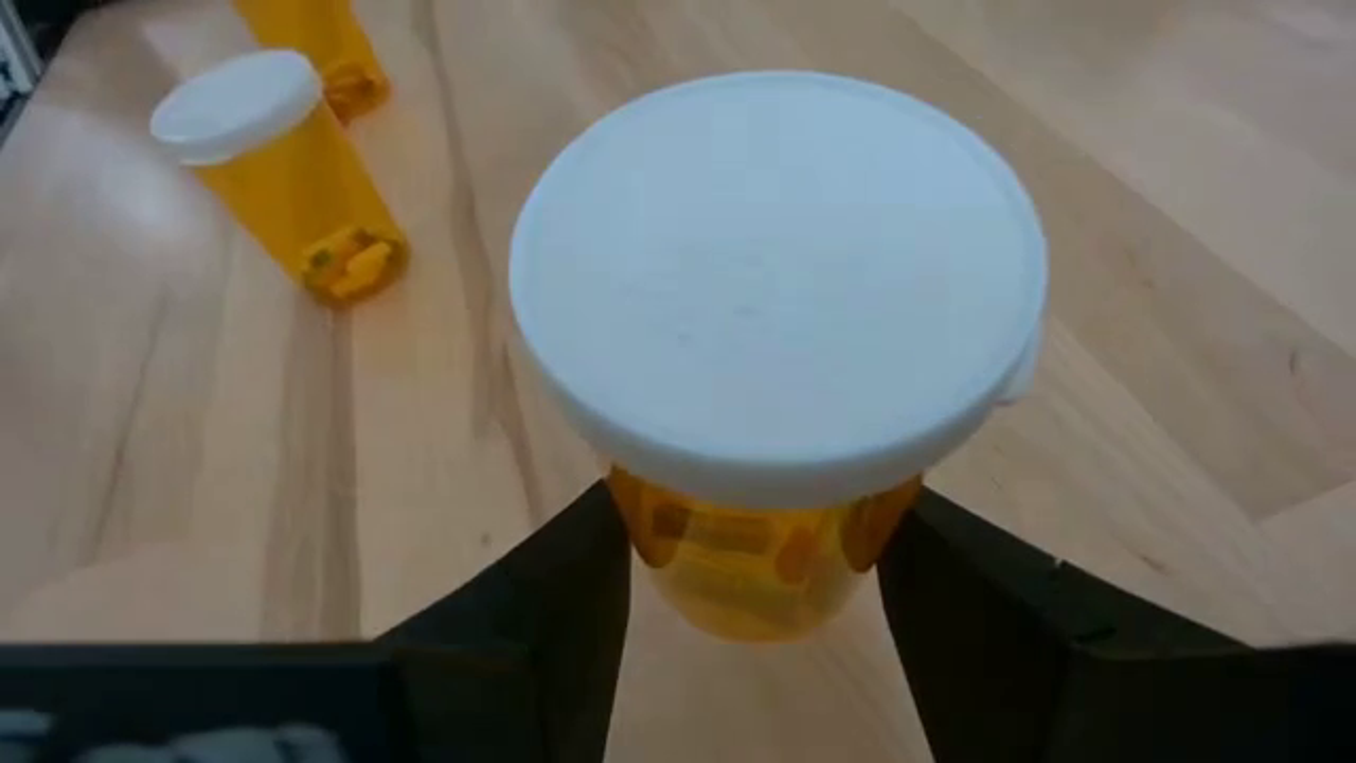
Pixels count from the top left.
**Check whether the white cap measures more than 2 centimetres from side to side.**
yes

